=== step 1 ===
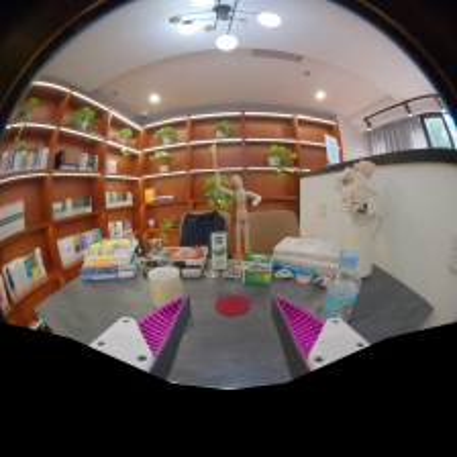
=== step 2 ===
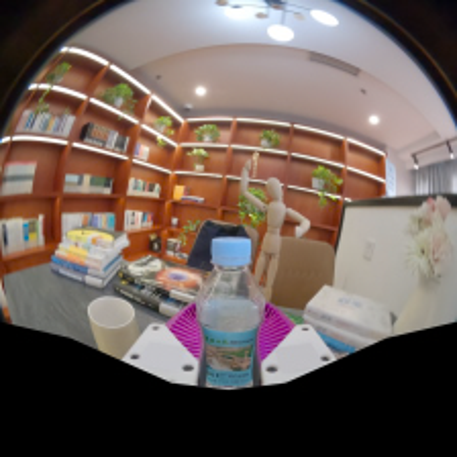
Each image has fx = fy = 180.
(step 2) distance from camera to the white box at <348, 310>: 0.300 m
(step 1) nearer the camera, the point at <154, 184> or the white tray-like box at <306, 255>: the white tray-like box at <306, 255>
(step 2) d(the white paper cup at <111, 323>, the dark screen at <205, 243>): 0.807 m
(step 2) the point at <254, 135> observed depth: 2.234 m
